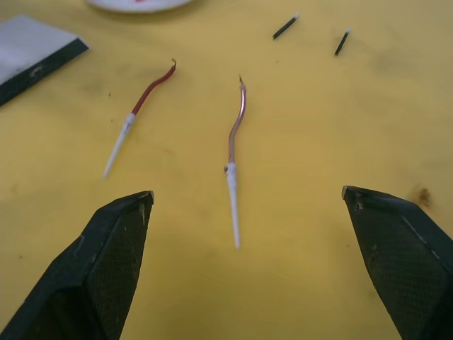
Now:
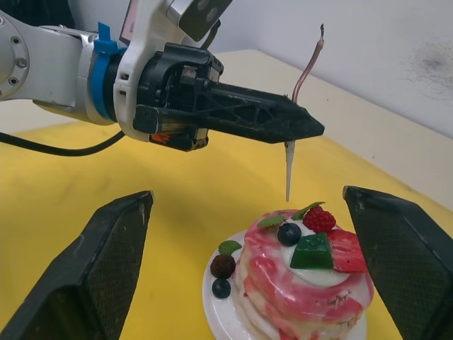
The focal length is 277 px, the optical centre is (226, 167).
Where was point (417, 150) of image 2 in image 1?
out of view
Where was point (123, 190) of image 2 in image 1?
out of view
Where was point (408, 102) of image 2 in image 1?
out of view
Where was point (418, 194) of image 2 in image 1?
out of view
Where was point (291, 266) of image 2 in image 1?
out of view
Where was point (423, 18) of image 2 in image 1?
out of view
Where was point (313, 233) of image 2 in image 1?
out of view
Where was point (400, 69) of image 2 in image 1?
out of view
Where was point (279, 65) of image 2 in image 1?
out of view
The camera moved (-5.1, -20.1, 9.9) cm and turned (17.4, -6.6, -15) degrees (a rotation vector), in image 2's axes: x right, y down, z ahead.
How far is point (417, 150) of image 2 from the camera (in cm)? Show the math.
Match in image 1: out of view, so can't triangulate
Depth ~ 46.1 cm
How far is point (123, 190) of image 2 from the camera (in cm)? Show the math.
Match in image 1: out of view, so can't triangulate
Depth ~ 28.4 cm
